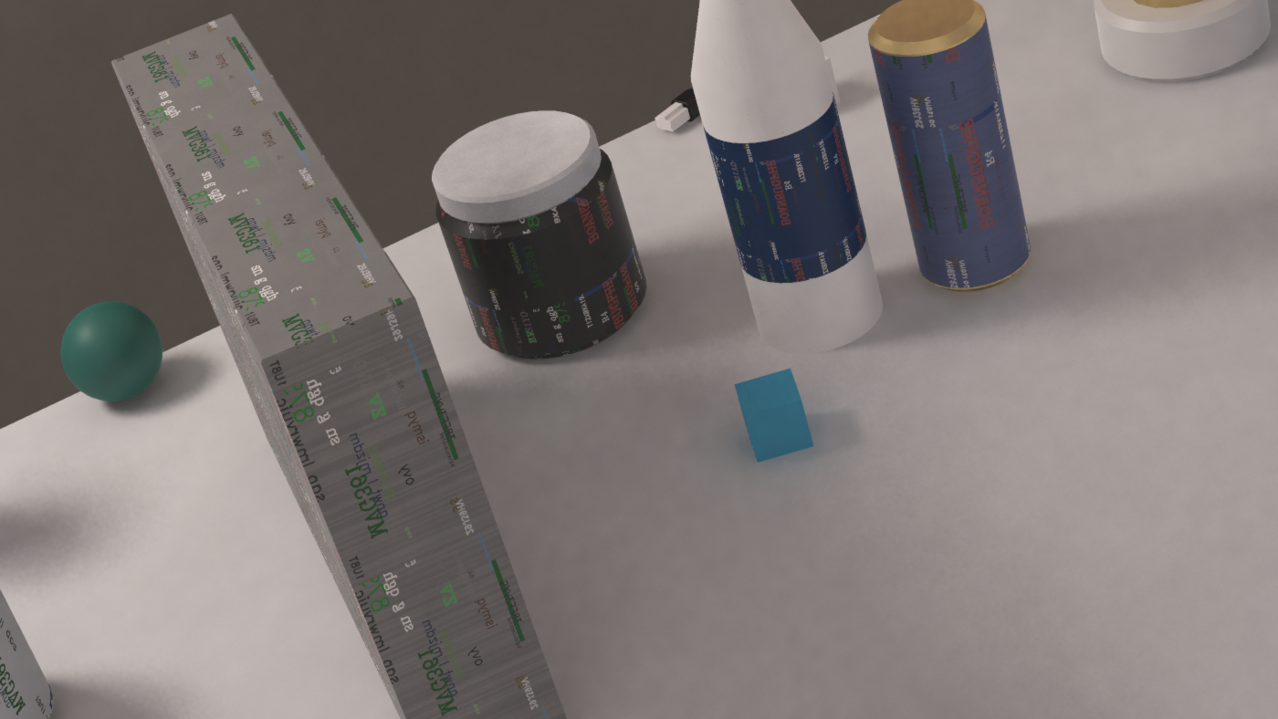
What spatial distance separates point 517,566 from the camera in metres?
1.085

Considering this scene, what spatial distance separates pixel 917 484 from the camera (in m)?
1.062

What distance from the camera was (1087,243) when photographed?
1179 millimetres

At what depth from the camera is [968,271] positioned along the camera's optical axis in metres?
1.159

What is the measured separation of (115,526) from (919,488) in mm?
390

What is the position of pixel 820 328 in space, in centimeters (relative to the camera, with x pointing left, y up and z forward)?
(-8.3, 1.4, 115.4)

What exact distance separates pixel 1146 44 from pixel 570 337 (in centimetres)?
33.4

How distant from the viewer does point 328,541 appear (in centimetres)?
96.4

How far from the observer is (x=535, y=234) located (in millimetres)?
1168

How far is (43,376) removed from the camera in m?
1.674

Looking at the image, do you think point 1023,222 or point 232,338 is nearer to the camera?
point 232,338

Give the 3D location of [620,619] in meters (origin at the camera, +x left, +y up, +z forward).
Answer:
(0.008, -0.108, 1.038)

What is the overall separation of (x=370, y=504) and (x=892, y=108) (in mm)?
349

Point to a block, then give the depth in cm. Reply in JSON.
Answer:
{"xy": [774, 415], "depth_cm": 109.1}

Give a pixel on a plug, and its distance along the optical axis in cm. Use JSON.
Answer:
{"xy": [679, 111], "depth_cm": 136.7}

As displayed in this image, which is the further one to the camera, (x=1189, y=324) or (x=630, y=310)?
(x=630, y=310)

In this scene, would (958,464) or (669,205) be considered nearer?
(958,464)

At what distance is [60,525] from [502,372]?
0.224 metres

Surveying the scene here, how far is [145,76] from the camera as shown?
3.537 ft
